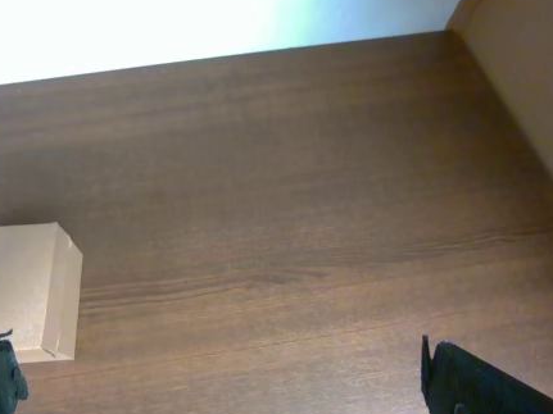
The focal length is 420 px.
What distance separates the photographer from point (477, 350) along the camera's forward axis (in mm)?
527

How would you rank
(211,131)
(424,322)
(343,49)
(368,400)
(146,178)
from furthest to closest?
1. (343,49)
2. (211,131)
3. (146,178)
4. (424,322)
5. (368,400)

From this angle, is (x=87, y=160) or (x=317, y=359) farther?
(x=87, y=160)

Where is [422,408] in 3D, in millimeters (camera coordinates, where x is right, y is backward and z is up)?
(162, -486, -226)

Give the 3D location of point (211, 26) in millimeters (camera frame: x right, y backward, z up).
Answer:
(-108, -673, 296)

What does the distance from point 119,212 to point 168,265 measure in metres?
0.108

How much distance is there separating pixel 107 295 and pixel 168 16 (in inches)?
17.12

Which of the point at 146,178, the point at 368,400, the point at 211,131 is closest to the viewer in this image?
the point at 368,400

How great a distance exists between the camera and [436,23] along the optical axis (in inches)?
31.61

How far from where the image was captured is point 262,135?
25.63 inches

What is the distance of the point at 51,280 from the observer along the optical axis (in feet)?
1.320

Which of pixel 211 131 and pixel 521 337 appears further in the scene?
pixel 211 131

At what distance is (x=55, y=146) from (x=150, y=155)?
14.8 centimetres

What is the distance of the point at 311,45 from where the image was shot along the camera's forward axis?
2.504ft

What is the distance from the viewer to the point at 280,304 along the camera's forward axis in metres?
0.523

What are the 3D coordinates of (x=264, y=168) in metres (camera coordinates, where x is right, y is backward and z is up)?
(-0.019, -0.620, 0.057)

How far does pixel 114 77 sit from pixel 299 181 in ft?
1.189

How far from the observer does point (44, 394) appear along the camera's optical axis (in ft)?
1.435

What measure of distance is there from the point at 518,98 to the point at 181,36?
1.813 feet

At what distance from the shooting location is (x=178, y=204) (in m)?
0.574

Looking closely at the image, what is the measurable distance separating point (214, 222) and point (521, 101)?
0.525 meters

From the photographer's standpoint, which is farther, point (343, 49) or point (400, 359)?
point (343, 49)

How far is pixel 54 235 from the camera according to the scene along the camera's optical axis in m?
0.422
